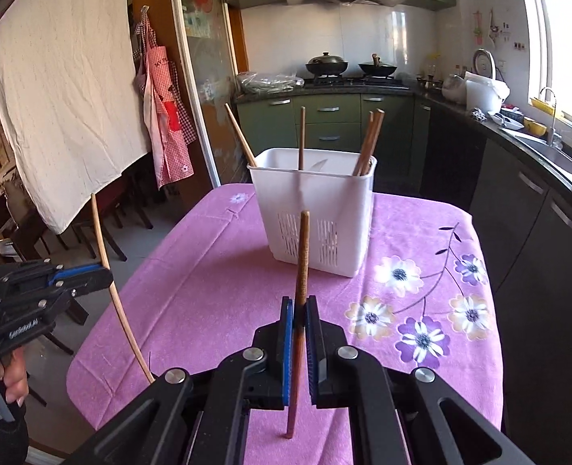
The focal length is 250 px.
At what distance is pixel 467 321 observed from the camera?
0.24 metres

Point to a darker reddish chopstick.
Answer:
(302, 258)

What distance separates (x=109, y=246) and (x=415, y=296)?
7.395 feet

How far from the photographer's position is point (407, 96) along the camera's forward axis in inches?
55.37

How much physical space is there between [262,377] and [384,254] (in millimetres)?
329

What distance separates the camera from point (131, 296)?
1.179 ft

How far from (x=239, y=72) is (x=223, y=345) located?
2074 millimetres

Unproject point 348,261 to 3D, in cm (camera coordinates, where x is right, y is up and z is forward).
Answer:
(8.1, -3.7, 31.5)

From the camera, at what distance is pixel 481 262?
1.008 ft

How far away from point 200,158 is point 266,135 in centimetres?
65.4

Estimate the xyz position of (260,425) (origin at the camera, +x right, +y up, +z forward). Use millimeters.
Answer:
(-28, -196, 197)

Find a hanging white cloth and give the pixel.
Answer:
[67, 93]

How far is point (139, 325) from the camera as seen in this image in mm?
311

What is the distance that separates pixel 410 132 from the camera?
1566mm

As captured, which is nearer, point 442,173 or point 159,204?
point 442,173

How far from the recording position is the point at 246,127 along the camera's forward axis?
1716 mm

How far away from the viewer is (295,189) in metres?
0.28

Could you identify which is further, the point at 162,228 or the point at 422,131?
the point at 162,228

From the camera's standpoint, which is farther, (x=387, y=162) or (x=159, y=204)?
(x=159, y=204)
